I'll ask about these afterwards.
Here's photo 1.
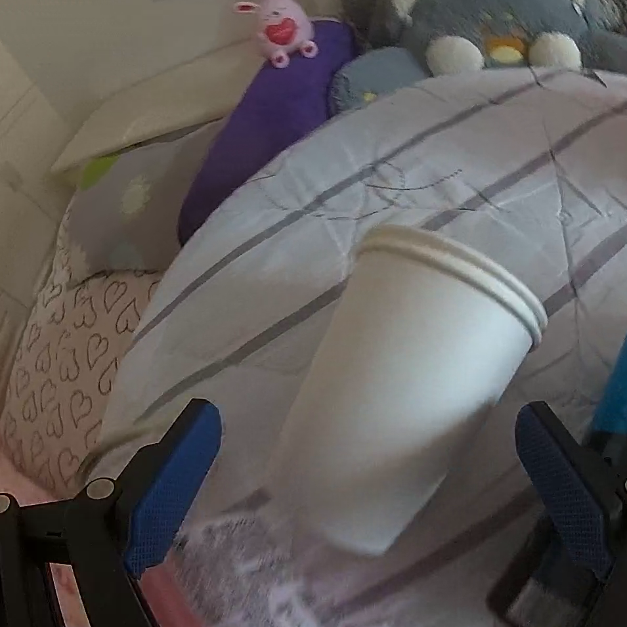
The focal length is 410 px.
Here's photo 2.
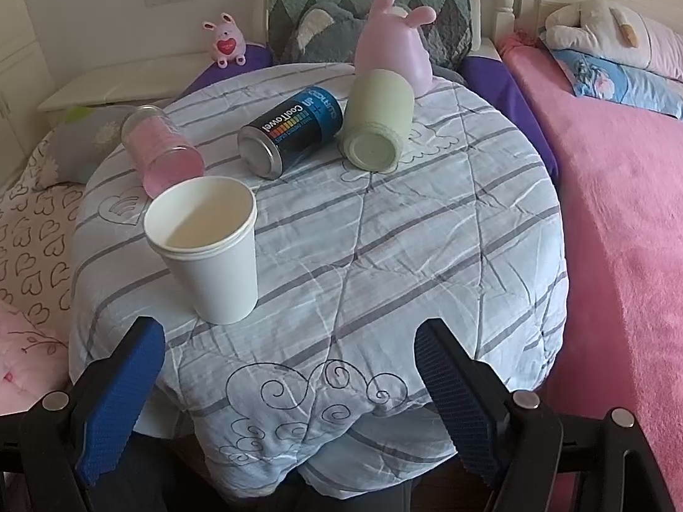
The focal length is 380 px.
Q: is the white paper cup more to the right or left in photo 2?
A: left
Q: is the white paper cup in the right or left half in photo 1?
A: right
